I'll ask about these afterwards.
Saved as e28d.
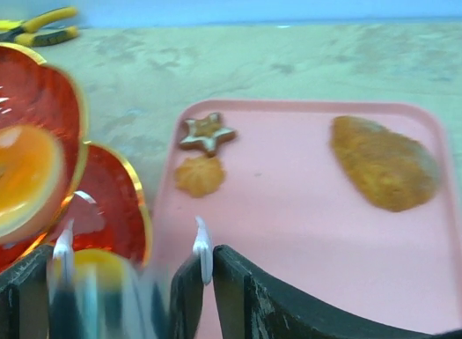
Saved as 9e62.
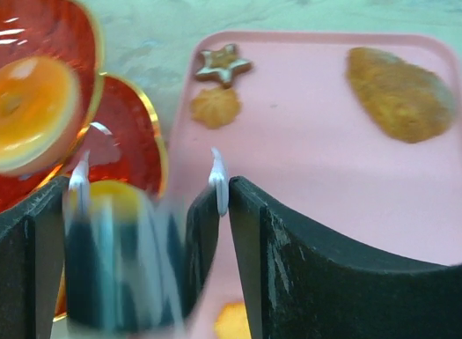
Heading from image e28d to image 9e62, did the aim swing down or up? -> down
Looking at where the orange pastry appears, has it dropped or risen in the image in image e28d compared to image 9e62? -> dropped
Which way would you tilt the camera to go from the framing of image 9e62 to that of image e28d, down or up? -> up
